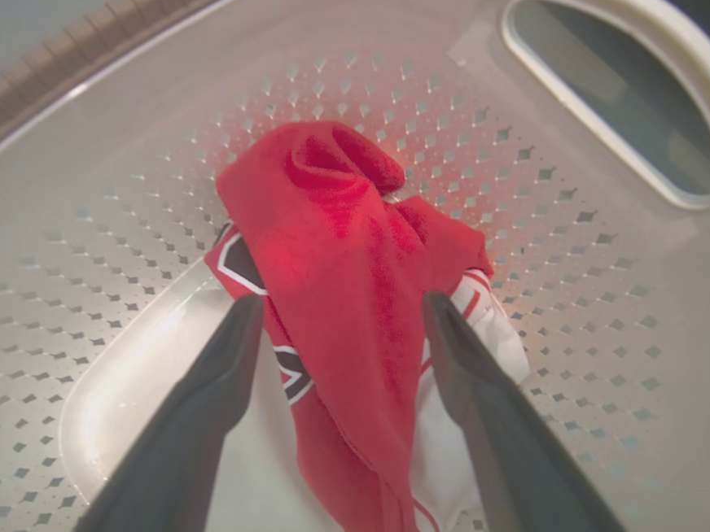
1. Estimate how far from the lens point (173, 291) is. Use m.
~0.221 m
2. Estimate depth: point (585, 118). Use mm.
~128 mm
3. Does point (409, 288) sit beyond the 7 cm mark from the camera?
yep
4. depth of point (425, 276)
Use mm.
~169 mm
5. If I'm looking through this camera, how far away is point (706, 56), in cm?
~8.6 cm
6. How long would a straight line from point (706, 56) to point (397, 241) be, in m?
~0.108 m
